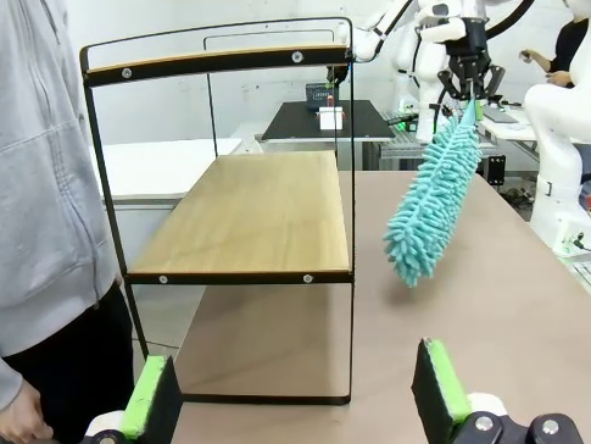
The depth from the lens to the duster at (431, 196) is 59.4cm.
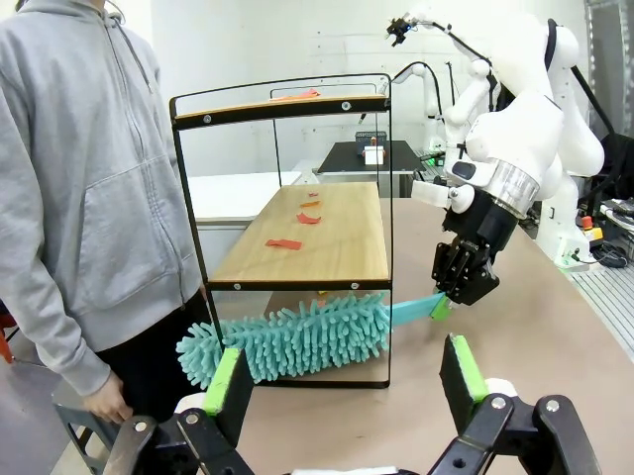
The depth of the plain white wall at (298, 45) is 319.6cm.
